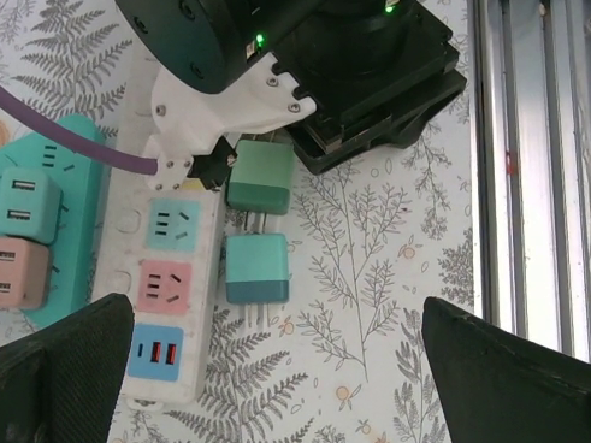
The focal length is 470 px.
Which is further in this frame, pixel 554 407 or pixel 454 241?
pixel 454 241

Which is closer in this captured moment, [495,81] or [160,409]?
[160,409]

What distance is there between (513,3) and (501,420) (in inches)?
14.45

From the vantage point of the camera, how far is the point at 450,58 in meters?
0.248

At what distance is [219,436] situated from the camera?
0.312m

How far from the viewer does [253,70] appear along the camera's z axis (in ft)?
0.759

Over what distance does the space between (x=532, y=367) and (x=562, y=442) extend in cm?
1.5

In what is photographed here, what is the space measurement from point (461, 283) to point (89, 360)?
0.274 m

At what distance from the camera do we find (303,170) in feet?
1.146

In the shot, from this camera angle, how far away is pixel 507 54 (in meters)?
0.368

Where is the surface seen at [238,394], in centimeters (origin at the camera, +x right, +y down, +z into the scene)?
(-3.9, 11.9, 31.8)

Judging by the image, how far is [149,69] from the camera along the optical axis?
33.5cm

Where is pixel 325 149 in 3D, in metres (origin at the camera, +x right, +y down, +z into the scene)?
(0.015, -0.035, 0.237)

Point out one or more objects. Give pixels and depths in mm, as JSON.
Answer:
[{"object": "white power strip", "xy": [173, 282], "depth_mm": 304}]

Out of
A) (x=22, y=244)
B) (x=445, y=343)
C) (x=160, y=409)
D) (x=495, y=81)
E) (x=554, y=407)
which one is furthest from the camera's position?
(x=495, y=81)

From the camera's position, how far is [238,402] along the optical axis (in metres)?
0.317

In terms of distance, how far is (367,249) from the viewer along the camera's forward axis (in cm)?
33.6

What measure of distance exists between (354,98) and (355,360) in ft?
0.587
